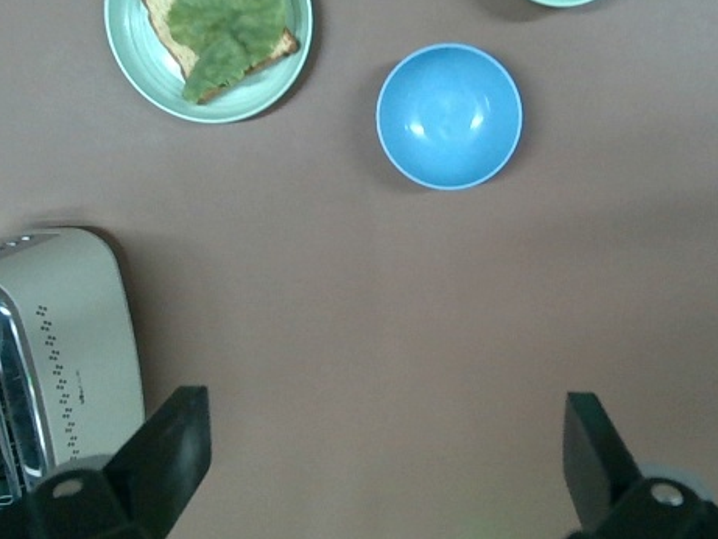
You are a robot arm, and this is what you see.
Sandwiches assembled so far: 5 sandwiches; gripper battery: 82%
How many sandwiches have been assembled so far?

So far, 5 sandwiches have been assembled.

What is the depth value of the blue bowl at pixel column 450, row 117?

Maybe 23.8 inches.

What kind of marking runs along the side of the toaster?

small dark dots

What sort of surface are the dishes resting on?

They are resting on a plain, flat, greyish-brown surface.

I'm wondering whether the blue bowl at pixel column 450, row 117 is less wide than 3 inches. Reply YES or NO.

NO.

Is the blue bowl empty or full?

empty

